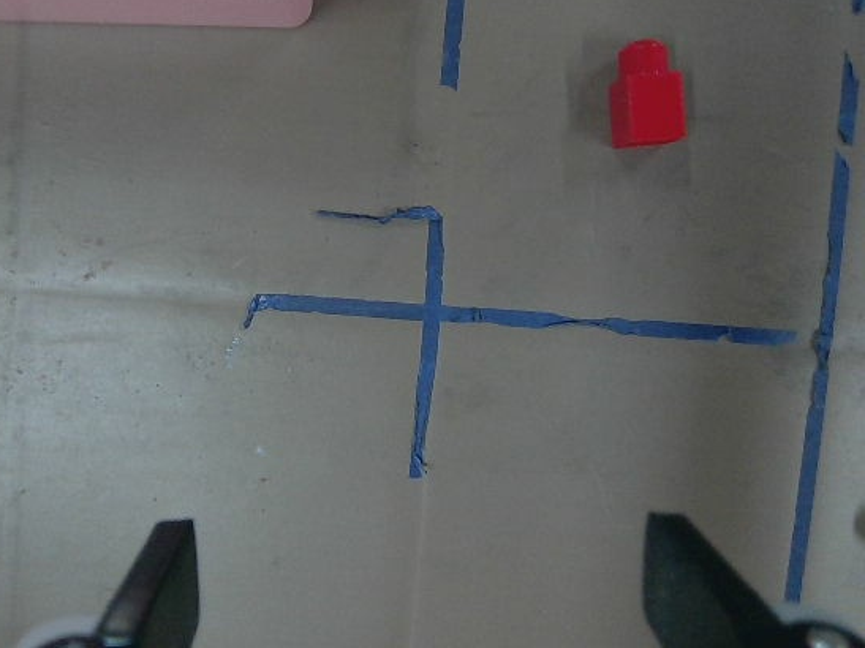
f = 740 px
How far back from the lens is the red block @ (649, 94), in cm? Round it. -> About 40cm.
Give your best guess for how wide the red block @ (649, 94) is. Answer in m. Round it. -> About 0.04m.
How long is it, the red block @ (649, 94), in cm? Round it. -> About 6cm.
